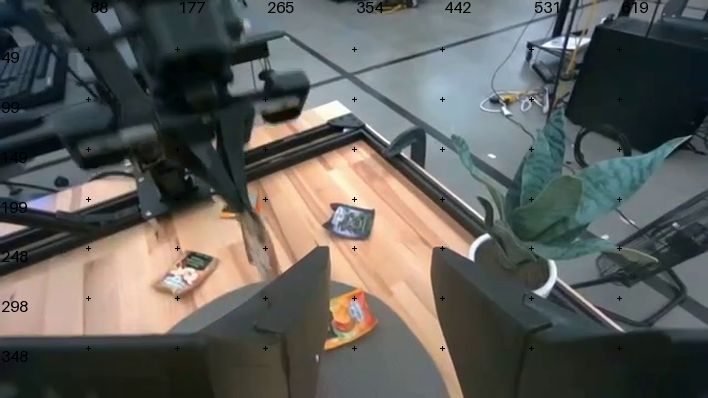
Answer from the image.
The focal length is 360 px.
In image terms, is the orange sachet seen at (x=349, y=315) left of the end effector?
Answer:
Yes.
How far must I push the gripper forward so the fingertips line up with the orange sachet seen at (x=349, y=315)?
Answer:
Approx. 267 millimetres.
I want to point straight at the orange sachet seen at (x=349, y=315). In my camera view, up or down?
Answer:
Down.
